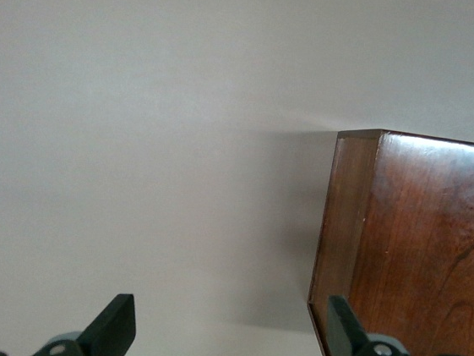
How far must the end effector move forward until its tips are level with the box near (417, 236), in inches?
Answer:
Still 9.9in.
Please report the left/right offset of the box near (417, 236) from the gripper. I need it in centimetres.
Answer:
Estimate: 22.2cm to the right.
